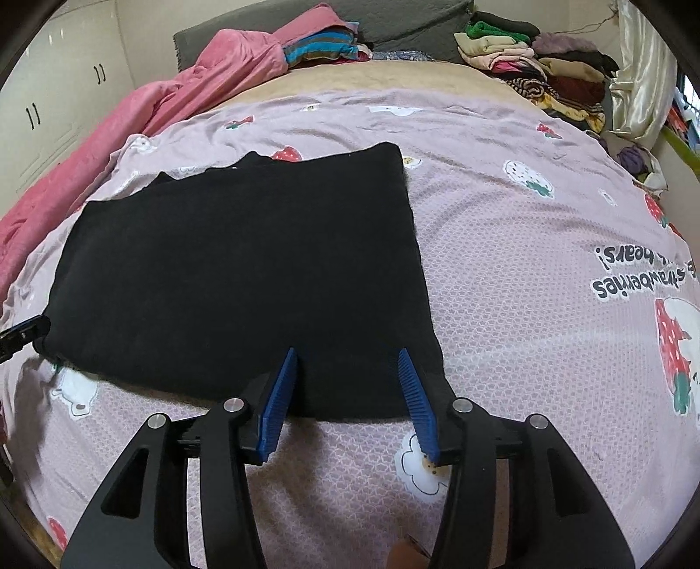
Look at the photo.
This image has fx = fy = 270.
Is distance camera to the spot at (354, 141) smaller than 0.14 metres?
no
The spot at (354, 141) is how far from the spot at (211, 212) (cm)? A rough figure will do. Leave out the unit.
19
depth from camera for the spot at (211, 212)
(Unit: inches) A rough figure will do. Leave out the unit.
8
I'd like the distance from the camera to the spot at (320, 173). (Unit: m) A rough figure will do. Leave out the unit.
0.21
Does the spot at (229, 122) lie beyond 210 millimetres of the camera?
yes
